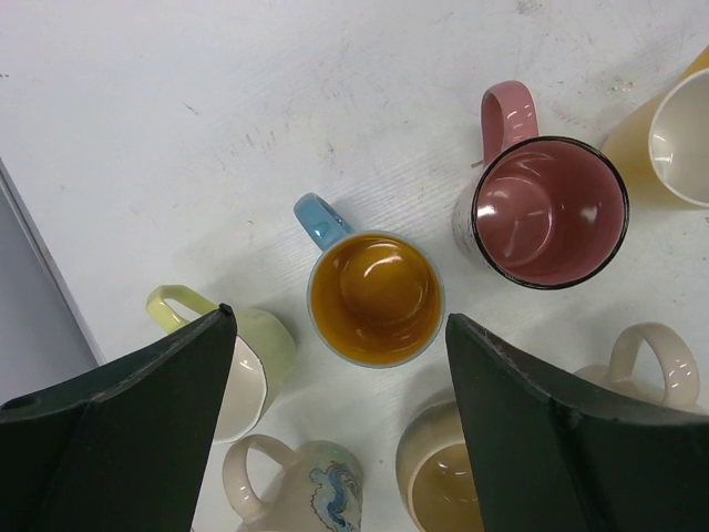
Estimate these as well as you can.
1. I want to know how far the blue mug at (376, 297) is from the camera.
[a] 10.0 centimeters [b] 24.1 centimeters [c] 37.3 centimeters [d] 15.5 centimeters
c
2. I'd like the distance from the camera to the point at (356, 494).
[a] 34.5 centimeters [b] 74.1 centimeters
a
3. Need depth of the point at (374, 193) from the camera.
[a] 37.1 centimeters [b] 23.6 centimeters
a
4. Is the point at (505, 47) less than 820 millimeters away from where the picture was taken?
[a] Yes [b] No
a
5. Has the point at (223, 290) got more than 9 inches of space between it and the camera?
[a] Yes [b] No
a
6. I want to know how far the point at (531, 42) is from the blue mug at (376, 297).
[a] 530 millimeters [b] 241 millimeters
b
